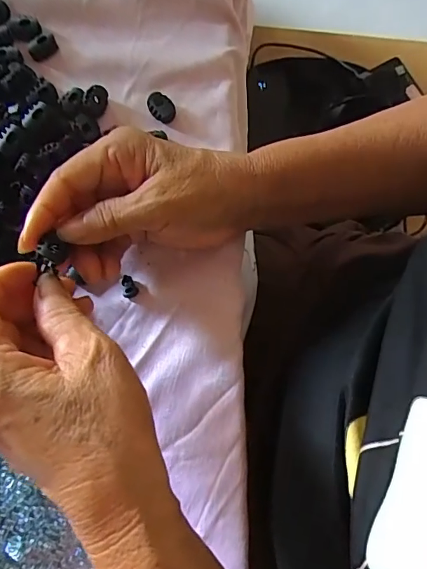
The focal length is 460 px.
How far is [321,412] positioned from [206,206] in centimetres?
13.7

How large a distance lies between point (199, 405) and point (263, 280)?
0.158m

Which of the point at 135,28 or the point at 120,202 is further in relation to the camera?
the point at 135,28

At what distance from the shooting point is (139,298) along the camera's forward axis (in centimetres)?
31.1

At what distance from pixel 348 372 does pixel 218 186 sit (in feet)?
0.423

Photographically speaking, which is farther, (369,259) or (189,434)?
(369,259)

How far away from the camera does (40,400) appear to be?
0.189m

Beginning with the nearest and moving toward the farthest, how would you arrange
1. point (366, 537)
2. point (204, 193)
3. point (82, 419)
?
point (82, 419) → point (366, 537) → point (204, 193)

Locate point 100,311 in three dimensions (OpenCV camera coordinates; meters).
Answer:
(-0.077, 0.018, 0.313)

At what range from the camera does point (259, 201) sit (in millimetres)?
286

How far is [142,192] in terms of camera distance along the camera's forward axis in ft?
0.835

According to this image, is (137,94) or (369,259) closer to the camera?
(137,94)

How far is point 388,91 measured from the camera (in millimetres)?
548

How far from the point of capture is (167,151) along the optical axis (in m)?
0.264

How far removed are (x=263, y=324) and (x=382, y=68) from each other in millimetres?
375

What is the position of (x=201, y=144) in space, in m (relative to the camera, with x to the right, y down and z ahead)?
(-0.009, -0.103, 0.337)

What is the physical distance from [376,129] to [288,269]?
16.4 centimetres

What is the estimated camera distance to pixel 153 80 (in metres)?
0.343

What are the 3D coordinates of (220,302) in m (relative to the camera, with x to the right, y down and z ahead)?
(0.005, 0.013, 0.316)

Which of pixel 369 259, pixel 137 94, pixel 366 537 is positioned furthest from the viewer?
pixel 369 259

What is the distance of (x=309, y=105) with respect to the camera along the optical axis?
54.9 cm

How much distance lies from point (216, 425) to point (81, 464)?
0.129 m

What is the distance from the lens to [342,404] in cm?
25.4
